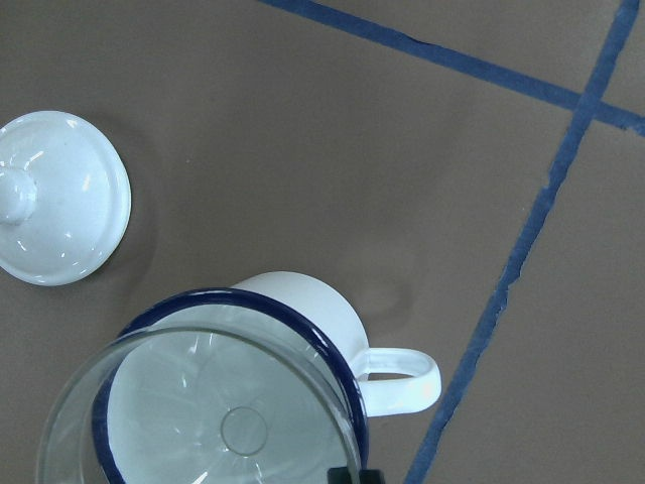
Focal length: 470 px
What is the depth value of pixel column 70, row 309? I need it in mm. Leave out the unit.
304

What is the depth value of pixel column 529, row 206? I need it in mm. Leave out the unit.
251

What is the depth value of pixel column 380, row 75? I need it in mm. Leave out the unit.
262

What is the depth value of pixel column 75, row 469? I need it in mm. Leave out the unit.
189

